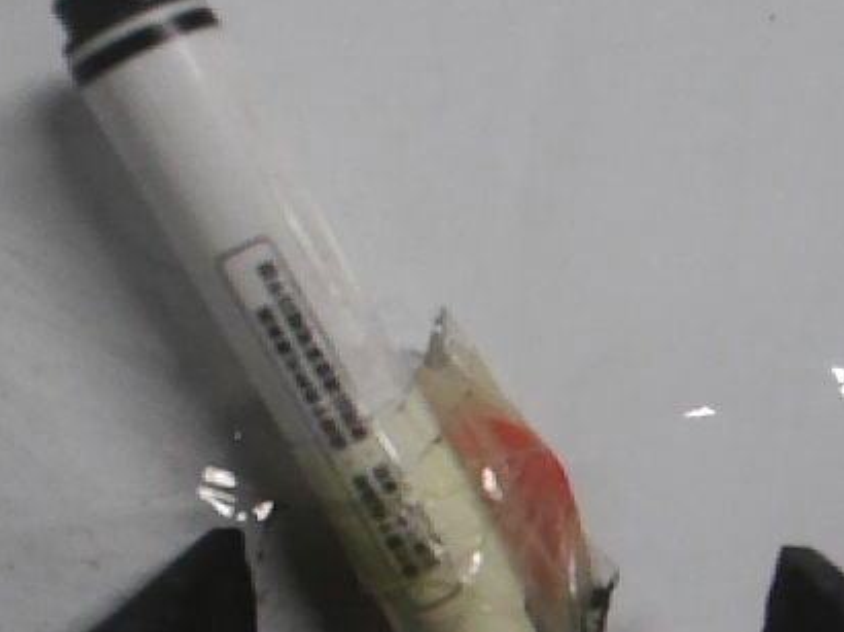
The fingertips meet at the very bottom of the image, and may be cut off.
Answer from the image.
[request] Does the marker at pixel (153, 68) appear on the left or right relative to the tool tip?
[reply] left
